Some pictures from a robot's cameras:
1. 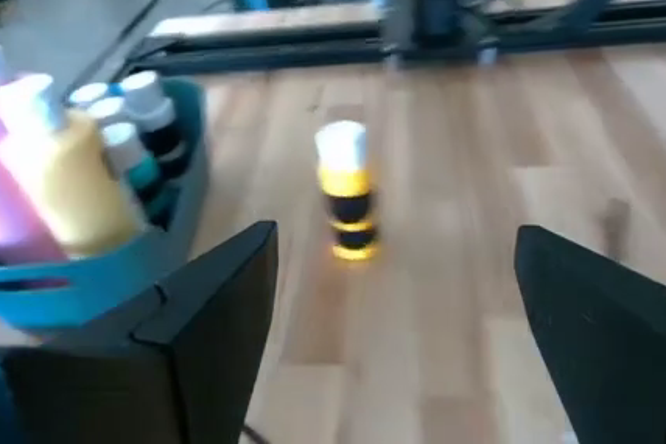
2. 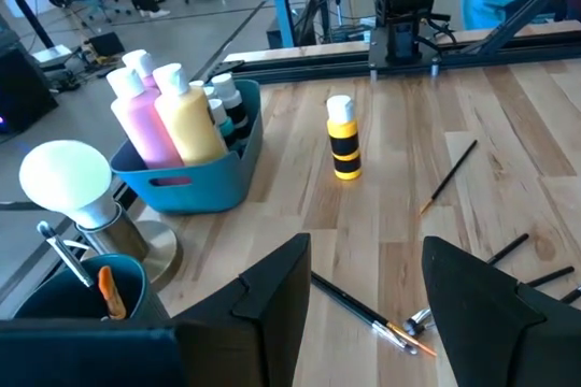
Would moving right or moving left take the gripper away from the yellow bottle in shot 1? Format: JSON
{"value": "right"}
